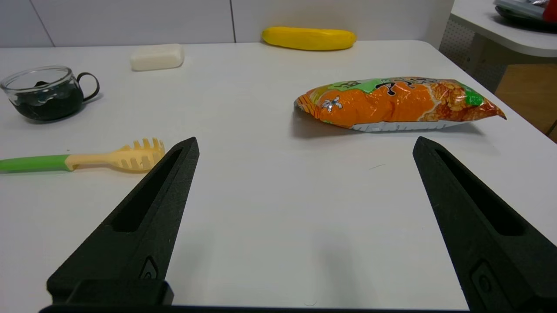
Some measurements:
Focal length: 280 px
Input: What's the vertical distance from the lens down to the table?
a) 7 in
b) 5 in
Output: a)
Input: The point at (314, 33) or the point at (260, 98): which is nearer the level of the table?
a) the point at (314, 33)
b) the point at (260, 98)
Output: b)
